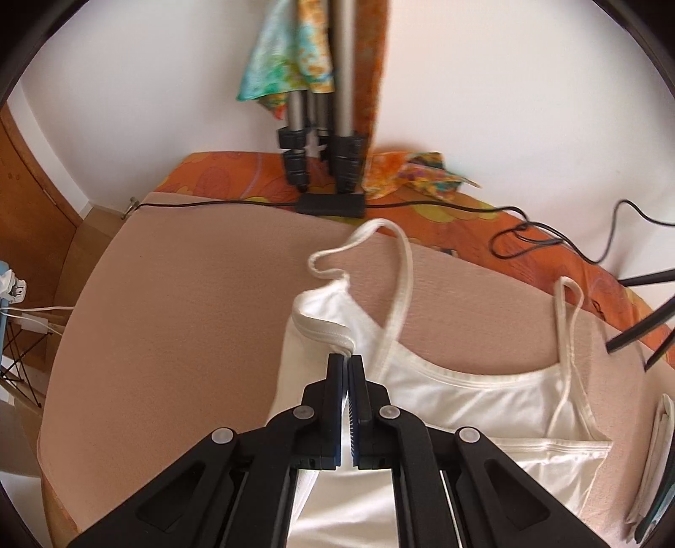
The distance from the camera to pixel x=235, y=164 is 313 millimeters.
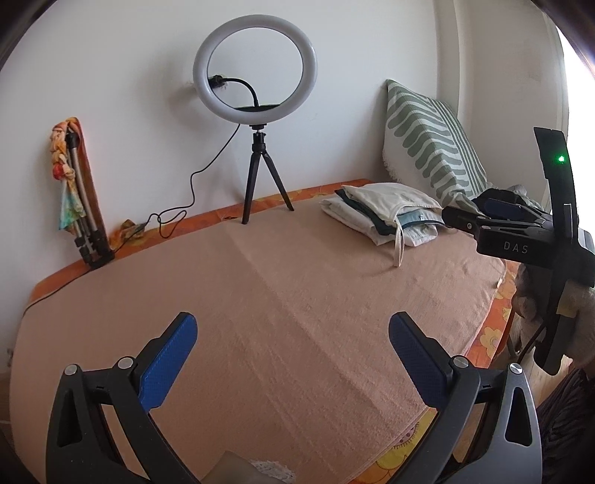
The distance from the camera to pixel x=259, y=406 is 199 millimeters.
